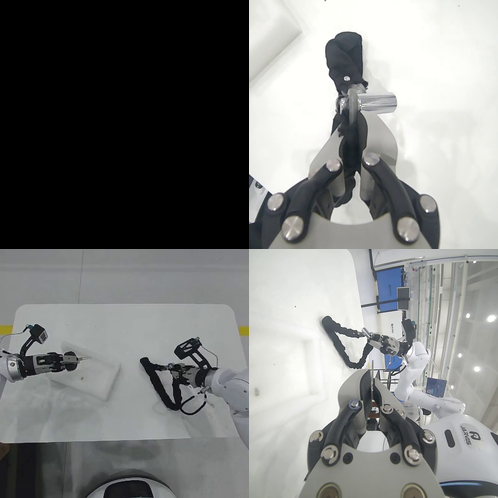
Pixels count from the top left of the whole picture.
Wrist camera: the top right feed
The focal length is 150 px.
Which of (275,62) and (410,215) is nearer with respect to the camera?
(410,215)

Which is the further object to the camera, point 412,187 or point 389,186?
point 412,187

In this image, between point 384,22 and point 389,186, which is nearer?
point 389,186

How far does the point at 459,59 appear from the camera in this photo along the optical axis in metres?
0.22

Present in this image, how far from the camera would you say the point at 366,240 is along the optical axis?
5.5 cm

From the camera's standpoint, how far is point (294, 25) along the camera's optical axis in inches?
8.57

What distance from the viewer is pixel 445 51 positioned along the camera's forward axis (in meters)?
0.22

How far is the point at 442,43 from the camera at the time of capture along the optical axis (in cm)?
21.8

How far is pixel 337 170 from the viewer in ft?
0.27

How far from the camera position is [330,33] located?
23.1 cm

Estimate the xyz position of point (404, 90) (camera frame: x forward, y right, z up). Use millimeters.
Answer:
(228, 45, 49)

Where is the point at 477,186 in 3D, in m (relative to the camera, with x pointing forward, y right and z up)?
(0.228, 0.147, -0.088)

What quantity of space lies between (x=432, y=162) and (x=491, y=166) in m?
0.08

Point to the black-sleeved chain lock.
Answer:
(344, 56)

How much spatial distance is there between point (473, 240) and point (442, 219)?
5.6cm

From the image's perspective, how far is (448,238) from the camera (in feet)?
0.76

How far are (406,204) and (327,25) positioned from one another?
0.874 ft

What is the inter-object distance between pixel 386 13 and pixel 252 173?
0.37 m
